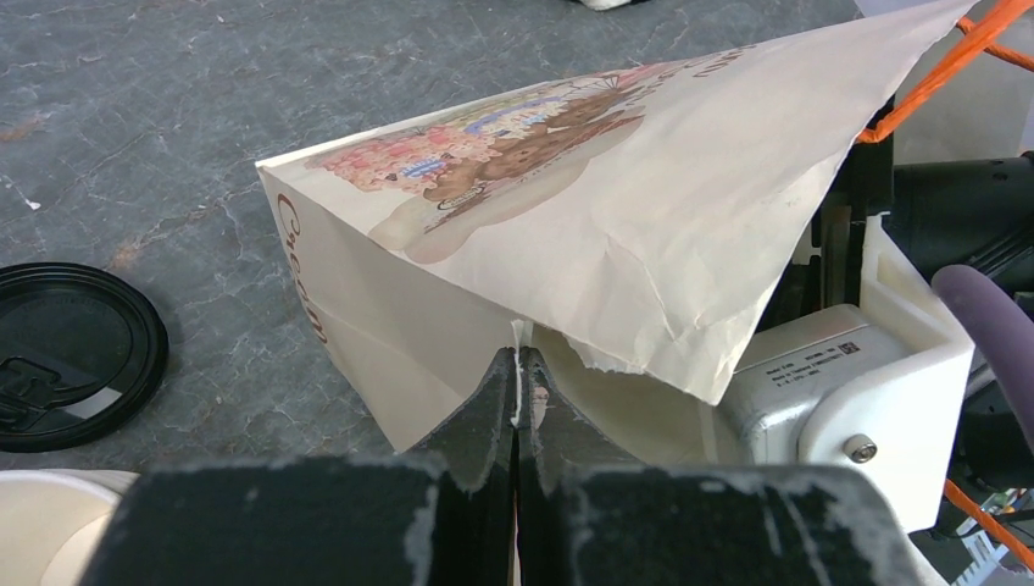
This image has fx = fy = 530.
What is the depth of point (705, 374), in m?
0.11
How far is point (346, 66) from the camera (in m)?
0.40
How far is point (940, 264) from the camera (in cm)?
14.6
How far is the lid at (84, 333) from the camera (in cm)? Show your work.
Actual span: about 9.1 cm
Endpoints: (84, 266), (84, 442)
Span in the image = 442 - 266 = 176 px
Distance from the camera = focal length * actual span / span in the image = 530 * 9.1 / 176 = 27.4 cm
